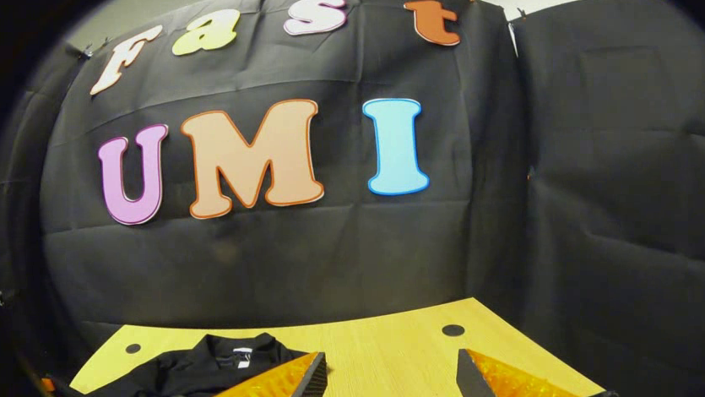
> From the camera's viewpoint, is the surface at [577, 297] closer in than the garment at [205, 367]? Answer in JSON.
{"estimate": false}
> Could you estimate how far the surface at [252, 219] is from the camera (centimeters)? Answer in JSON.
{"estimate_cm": 64.8}
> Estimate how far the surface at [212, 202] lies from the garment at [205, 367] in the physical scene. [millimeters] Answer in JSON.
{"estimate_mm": 429}
